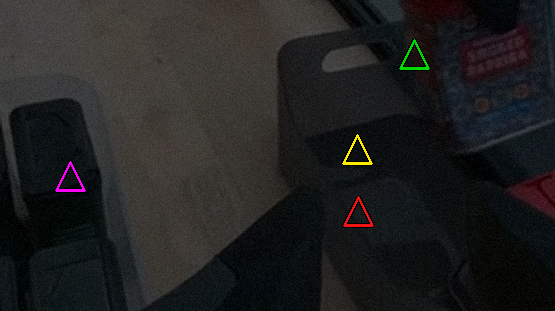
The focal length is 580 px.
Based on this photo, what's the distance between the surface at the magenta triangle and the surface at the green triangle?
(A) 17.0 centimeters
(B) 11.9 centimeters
(A) 17.0 centimeters
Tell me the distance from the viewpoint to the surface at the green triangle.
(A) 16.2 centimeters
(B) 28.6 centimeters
(B) 28.6 centimeters
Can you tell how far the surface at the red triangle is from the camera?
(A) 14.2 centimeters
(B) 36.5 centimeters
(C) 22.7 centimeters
(B) 36.5 centimeters
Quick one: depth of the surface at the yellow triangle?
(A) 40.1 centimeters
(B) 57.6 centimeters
(A) 40.1 centimeters
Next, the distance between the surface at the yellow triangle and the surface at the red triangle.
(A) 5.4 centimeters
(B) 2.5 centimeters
(A) 5.4 centimeters
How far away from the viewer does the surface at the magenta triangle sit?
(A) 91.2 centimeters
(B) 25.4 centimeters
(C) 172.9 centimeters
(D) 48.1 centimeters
(B) 25.4 centimeters
